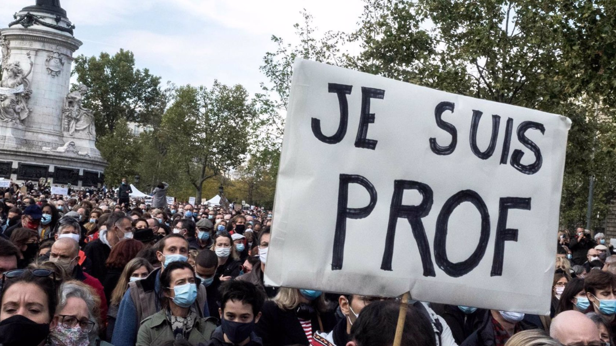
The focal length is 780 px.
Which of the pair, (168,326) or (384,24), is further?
(384,24)

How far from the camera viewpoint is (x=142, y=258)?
626cm

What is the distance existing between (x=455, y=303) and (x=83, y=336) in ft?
6.95

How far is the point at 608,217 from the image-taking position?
50044 millimetres

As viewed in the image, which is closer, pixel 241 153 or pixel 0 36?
pixel 0 36

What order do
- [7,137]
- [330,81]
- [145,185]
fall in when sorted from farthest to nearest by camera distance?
[145,185], [7,137], [330,81]

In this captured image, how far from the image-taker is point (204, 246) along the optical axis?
36.5 ft

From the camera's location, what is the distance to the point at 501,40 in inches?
839

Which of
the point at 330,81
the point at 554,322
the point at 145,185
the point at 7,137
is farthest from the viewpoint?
the point at 145,185

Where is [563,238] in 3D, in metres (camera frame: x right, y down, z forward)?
(6.84, 1.77, 21.07)

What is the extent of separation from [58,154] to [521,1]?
27489mm

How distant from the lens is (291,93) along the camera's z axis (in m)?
2.95

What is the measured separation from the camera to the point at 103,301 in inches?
232

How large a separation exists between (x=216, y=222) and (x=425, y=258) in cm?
1265

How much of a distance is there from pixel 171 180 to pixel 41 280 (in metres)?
65.5

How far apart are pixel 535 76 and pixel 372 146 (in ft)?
64.4

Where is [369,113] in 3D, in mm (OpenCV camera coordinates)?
(242, -234, 3080)

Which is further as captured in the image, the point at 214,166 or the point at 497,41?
the point at 214,166

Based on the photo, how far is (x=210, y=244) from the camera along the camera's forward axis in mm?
11618

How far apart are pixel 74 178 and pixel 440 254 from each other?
40502 millimetres

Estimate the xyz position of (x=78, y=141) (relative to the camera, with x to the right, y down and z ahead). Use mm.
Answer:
(-12664, -1770, 43270)

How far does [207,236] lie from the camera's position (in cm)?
1134

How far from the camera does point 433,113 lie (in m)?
3.15
